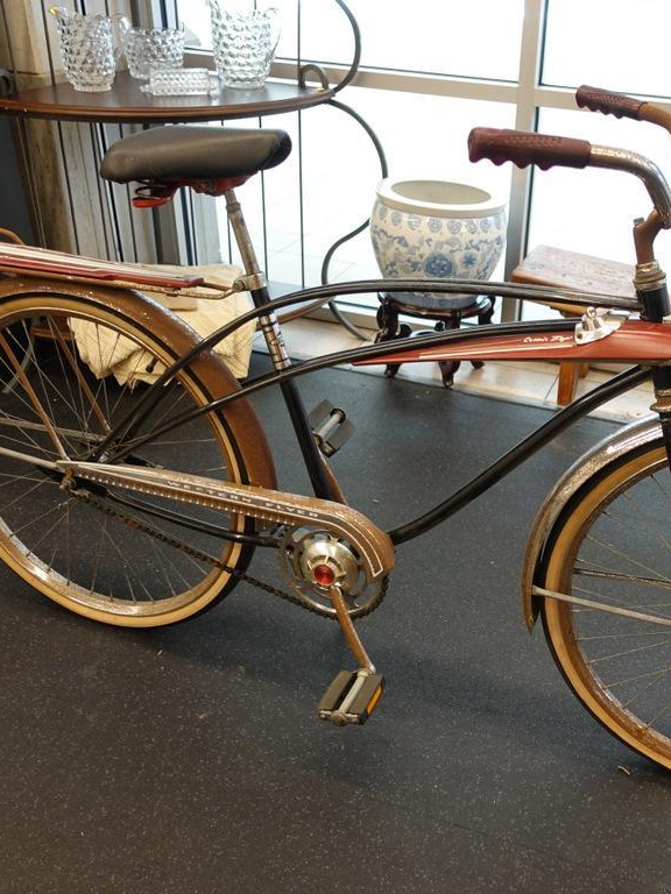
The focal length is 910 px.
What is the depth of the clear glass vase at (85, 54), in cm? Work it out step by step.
Edges: (86, 13), (86, 93)
Actual size: about 19.1 cm
Size in pixels = 93 - 13 = 80 px
Distance from the camera = focal length * actual size / size in pixels = 910 * 19.1 / 80 = 217.3 cm
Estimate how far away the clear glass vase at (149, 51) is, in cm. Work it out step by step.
Edges: (123, 54), (184, 54)
Actual size: about 15.4 cm
Size in pixels = 184 - 123 = 61 px
Distance from the camera = focal length * actual size / size in pixels = 910 * 15.4 / 61 = 229.7 cm
